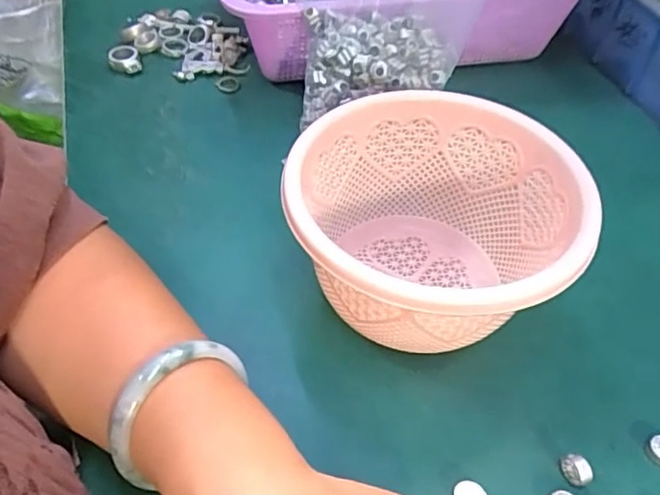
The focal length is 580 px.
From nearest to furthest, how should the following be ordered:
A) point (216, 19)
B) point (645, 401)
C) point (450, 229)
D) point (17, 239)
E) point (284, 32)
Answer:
point (17, 239), point (645, 401), point (450, 229), point (284, 32), point (216, 19)

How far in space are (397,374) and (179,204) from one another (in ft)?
0.62

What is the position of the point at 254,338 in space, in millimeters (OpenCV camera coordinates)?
(-44, 53, 332)

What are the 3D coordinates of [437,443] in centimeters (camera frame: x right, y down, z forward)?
(5.3, 9.8, 29.1)

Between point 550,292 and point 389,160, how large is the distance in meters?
0.14

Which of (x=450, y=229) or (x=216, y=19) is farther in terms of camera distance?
(x=216, y=19)

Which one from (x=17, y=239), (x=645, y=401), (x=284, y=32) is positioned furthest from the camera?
(x=284, y=32)

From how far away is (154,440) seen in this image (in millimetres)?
217

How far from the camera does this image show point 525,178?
13.16 inches

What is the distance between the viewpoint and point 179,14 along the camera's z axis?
0.53 m

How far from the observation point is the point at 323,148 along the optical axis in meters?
0.32

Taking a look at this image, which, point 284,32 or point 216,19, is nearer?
point 284,32

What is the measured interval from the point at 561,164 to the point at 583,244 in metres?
0.06

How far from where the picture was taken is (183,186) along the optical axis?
40.6 cm

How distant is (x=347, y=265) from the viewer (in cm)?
25.1

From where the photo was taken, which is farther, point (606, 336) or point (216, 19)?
point (216, 19)

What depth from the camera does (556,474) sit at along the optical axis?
28.6cm

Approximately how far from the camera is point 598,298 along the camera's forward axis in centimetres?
35.9

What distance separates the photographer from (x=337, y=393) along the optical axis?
30.8 centimetres

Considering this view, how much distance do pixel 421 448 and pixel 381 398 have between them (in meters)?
0.03

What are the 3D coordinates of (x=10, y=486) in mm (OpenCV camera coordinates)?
(-106, 80, 182)

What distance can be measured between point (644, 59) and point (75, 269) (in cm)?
44.8

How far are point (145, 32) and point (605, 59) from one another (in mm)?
393
